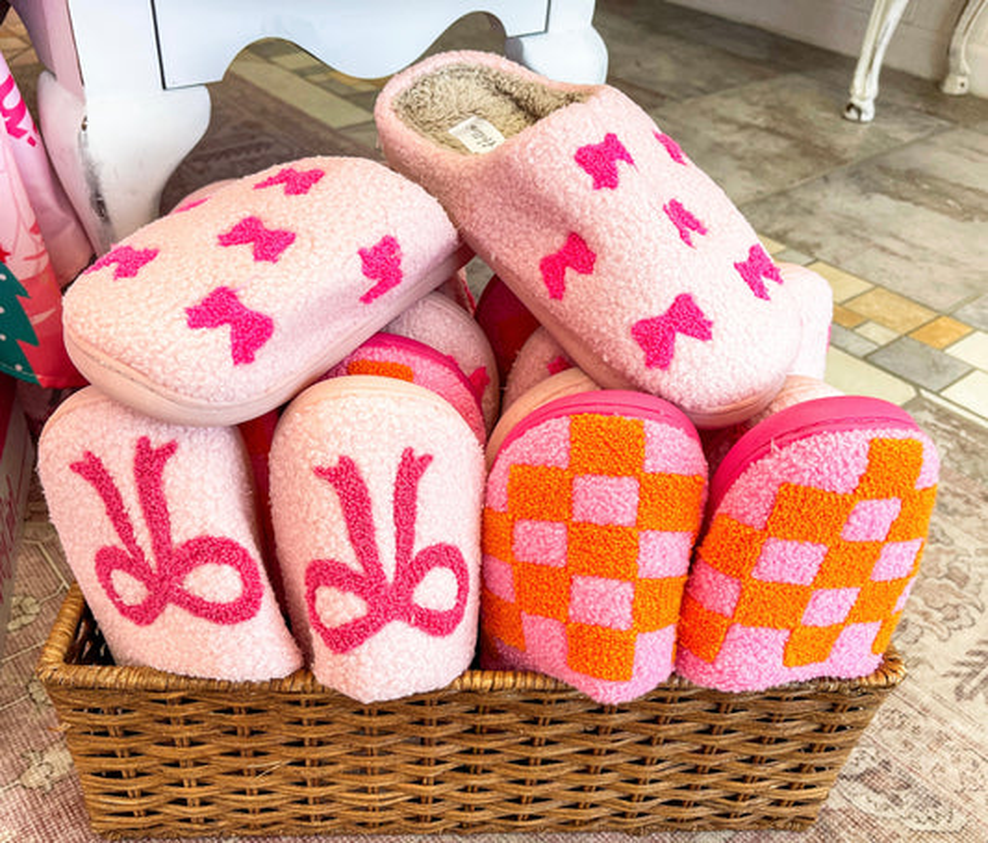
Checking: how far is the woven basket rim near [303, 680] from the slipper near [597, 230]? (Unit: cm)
27 cm
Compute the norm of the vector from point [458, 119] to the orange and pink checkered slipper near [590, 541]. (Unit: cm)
32 cm
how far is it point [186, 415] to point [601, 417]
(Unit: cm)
19 cm
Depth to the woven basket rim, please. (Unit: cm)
70 cm
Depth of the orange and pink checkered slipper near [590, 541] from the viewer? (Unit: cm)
69 cm
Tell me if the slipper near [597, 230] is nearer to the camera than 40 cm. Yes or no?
no
